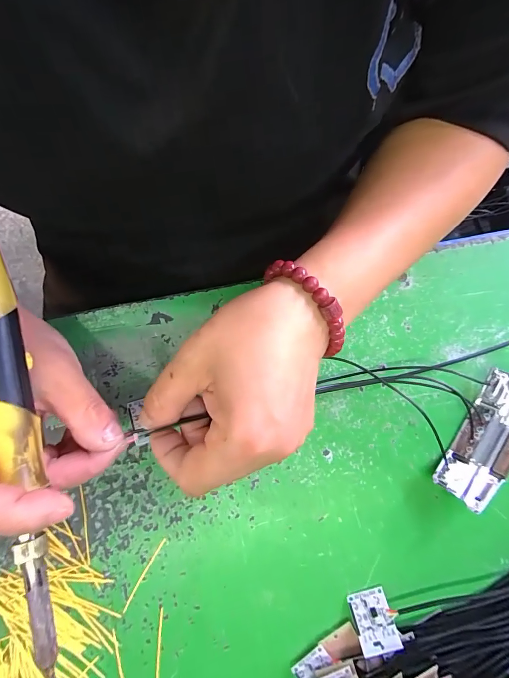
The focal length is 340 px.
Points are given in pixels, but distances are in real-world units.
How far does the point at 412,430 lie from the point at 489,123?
204mm

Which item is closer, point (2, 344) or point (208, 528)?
point (2, 344)

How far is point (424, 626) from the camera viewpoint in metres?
0.226

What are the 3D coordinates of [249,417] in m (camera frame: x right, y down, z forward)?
(-0.002, 0.035, 0.152)

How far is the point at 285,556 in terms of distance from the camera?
240 mm

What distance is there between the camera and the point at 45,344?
7.05 inches

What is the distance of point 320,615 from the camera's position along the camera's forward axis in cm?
23.2

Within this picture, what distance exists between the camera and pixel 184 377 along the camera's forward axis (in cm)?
17.3

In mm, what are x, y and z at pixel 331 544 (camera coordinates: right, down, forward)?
(54, 144, 242)

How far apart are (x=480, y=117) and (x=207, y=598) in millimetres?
351

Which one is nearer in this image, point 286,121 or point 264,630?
point 286,121

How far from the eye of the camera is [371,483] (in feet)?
0.818

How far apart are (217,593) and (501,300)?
1.013 ft

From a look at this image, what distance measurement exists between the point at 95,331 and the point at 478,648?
0.335 metres

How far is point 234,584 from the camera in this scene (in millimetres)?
237

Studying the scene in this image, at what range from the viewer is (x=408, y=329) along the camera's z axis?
273mm

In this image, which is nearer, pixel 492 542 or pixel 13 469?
pixel 13 469

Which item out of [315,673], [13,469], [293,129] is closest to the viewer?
[13,469]

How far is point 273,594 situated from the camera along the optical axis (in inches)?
9.27

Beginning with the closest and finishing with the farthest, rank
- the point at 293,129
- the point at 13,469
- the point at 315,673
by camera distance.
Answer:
the point at 13,469 → the point at 293,129 → the point at 315,673

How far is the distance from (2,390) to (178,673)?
0.720 ft

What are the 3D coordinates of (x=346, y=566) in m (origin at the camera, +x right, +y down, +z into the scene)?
(0.064, 0.158, 0.239)

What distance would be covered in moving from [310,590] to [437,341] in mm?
202
